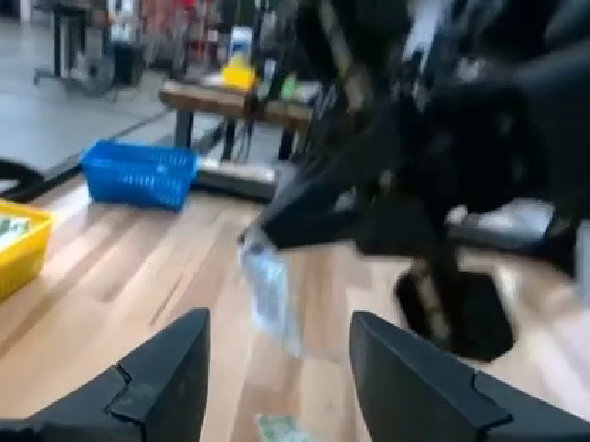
Looking at this frame, how far are the fingertips from the held packet?
A. 8.0 cm
B. 12.7 cm
A
